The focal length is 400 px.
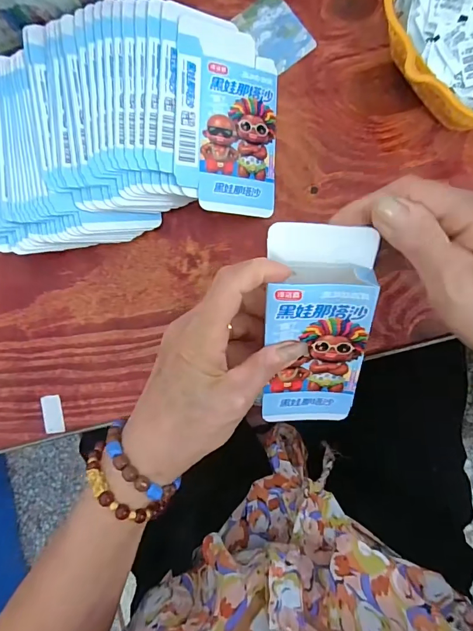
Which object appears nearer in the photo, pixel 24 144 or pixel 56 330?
pixel 24 144

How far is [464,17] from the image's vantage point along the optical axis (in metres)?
0.29

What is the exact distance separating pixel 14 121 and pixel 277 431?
1.128 ft

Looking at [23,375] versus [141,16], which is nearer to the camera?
[141,16]

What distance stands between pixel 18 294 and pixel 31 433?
122 millimetres

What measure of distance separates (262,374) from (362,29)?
0.30 m

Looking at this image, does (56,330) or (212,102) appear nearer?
(212,102)

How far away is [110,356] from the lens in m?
0.34

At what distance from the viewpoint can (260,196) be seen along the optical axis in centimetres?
33.0

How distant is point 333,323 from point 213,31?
0.25 m

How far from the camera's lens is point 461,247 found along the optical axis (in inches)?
7.85

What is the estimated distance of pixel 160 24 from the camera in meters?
0.31

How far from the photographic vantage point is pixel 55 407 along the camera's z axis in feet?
1.14

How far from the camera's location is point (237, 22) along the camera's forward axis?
13.25 inches

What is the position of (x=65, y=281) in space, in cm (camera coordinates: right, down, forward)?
(-15.0, -3.0, 35.0)

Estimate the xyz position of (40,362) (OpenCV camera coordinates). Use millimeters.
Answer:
(-171, 41, 350)

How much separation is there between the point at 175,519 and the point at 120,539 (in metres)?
0.15

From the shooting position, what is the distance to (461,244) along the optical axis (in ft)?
0.67

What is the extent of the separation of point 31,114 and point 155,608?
0.37 meters

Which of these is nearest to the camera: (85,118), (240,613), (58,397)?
(240,613)

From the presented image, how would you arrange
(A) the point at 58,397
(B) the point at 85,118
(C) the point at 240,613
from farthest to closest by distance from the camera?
(A) the point at 58,397
(B) the point at 85,118
(C) the point at 240,613

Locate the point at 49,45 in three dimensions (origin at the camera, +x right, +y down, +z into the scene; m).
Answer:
(-0.144, -0.208, 0.309)

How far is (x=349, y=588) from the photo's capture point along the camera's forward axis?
243mm
